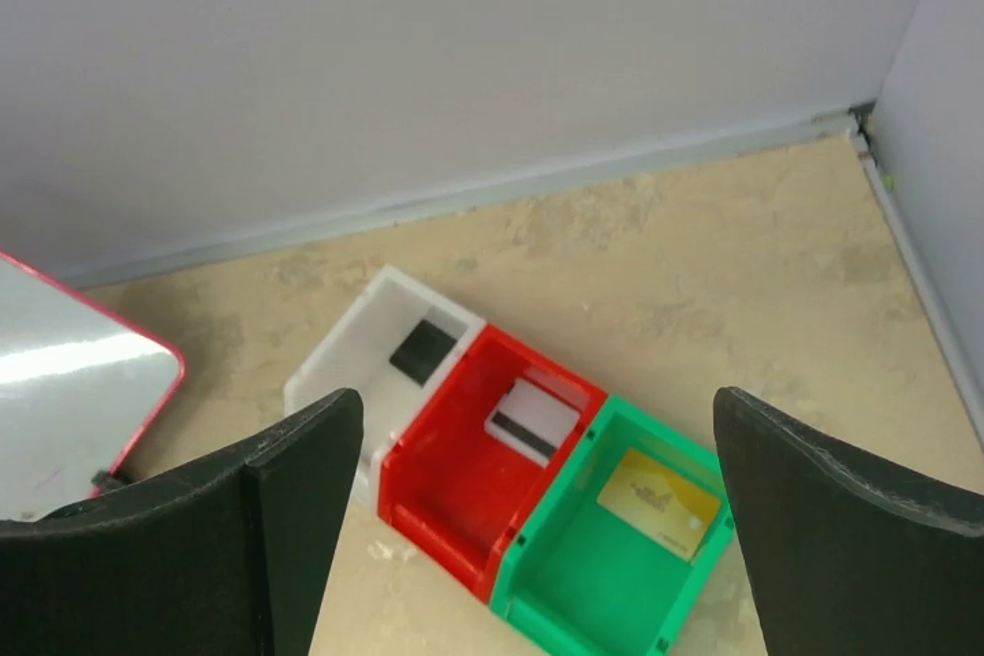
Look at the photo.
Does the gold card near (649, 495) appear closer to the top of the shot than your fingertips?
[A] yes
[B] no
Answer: B
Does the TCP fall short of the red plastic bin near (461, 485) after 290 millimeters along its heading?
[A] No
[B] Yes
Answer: A
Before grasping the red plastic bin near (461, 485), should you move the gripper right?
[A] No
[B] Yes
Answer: A
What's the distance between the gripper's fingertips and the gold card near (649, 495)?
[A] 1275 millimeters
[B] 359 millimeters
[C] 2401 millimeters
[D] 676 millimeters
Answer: B
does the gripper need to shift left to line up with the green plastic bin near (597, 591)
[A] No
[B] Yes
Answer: A
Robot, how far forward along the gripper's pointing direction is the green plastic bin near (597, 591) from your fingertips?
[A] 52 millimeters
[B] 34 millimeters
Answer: A
